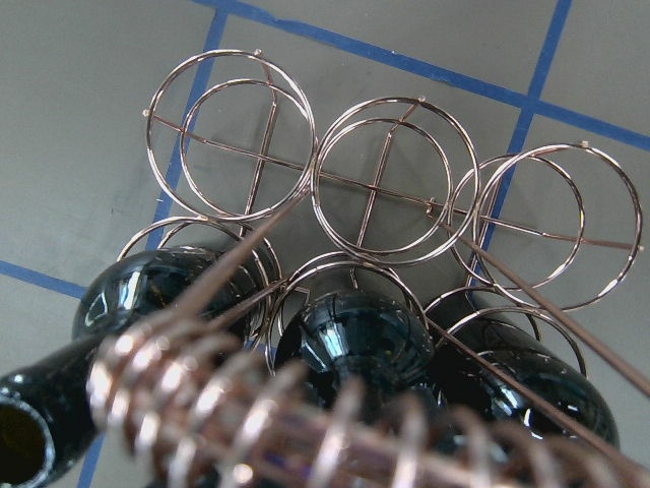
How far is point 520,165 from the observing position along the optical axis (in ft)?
1.15

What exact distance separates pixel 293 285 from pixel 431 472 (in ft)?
0.78

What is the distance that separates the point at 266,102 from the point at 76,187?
15.9cm

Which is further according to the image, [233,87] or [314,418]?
[233,87]

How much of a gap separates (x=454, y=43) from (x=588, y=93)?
0.10m

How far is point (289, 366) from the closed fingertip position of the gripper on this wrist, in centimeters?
4.7

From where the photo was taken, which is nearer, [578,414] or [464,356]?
[578,414]

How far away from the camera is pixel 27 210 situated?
0.36 metres

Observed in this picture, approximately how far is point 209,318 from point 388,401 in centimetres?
8.4

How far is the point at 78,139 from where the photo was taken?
0.35 m

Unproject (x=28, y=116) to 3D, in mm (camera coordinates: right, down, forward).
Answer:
(-228, -94, 352)

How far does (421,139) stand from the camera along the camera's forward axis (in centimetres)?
34.8

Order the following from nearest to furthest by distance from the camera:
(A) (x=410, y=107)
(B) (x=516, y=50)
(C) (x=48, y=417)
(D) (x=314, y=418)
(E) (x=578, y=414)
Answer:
(C) (x=48, y=417), (D) (x=314, y=418), (E) (x=578, y=414), (A) (x=410, y=107), (B) (x=516, y=50)

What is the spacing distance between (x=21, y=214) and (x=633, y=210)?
1.522 feet

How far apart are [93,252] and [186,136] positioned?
11.5 cm

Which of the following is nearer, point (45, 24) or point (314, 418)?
point (314, 418)

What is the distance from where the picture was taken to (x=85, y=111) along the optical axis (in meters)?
0.35

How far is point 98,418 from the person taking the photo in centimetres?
11.9

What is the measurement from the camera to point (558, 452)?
0.17m

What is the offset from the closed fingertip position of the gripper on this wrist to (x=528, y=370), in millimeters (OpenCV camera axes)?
(76, -3, 46)

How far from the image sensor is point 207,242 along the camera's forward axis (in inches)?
14.12

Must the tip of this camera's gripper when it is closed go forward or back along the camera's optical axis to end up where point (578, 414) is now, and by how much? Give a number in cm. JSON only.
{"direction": "forward", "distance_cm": 3.3}

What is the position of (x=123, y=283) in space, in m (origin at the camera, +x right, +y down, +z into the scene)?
(-0.086, 0.017, 0.194)

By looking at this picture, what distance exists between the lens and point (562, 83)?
0.34 metres

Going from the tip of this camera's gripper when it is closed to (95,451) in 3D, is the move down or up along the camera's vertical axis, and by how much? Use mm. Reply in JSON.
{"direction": "down", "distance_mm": 109}

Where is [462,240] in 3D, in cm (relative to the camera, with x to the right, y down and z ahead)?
(9.4, 0.0, 33.7)

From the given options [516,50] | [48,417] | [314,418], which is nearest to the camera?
[48,417]
